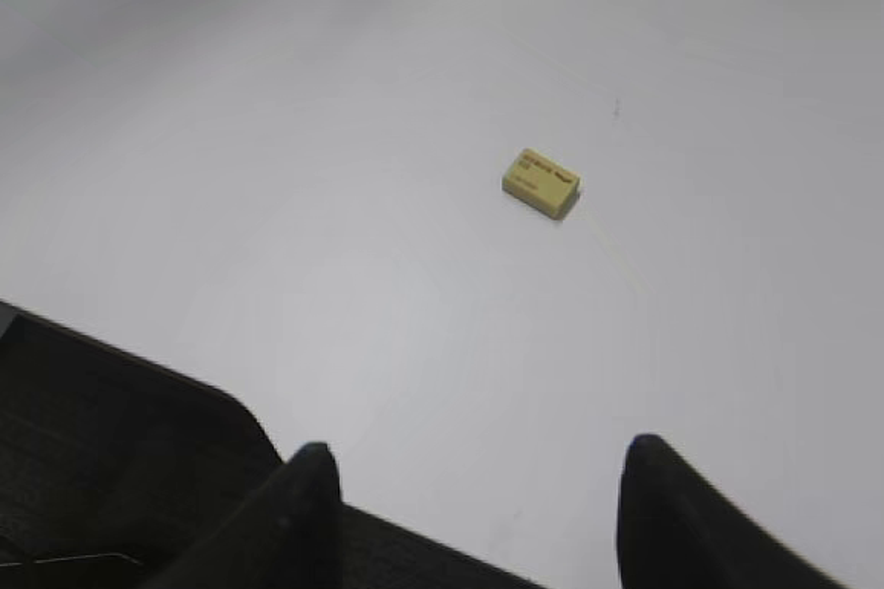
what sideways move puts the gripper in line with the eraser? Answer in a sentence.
I'd say 1.1 inches to the right.

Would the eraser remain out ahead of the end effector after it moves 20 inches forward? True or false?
False.

